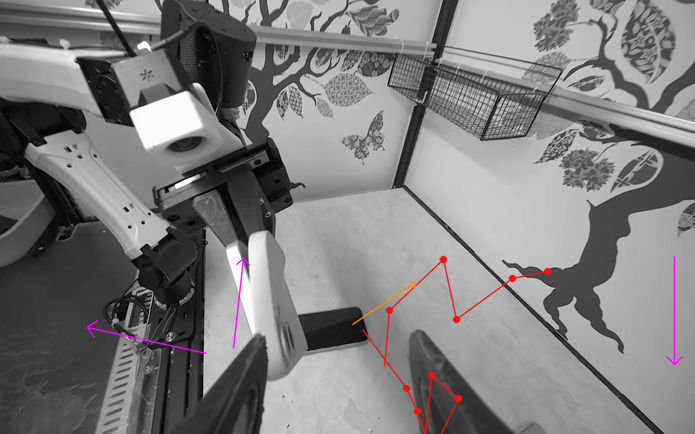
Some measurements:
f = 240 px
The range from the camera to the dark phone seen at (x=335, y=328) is 0.49 m.
